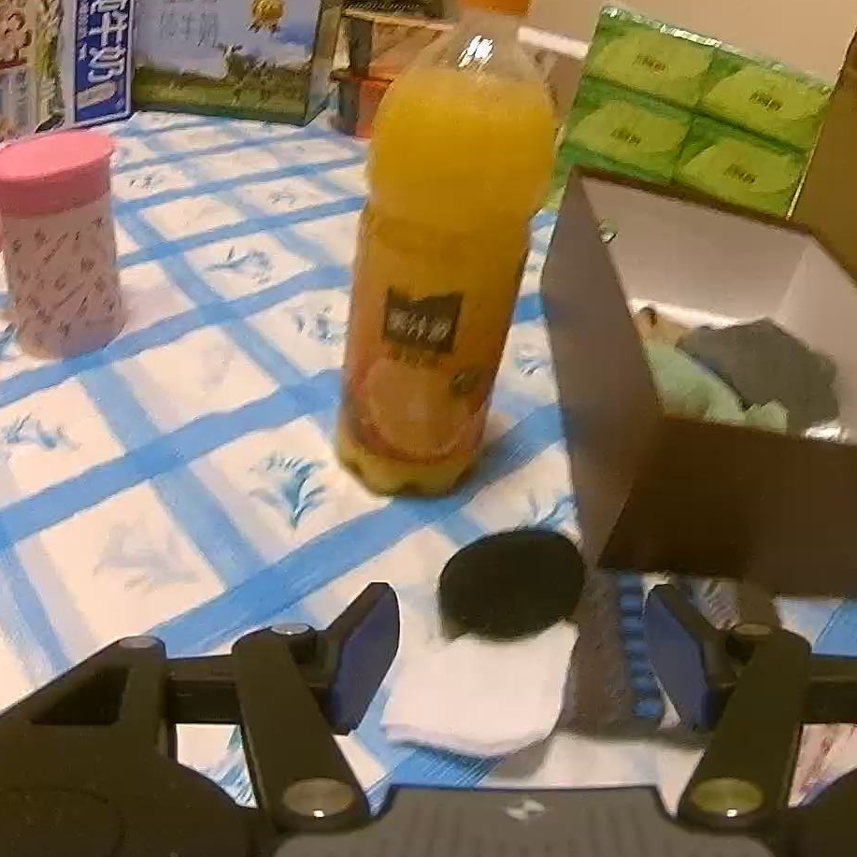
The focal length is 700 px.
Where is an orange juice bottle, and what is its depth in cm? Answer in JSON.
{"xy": [462, 134], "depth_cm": 27.6}
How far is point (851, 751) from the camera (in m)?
0.300
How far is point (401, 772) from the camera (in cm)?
25.9
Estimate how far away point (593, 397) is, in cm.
40.3
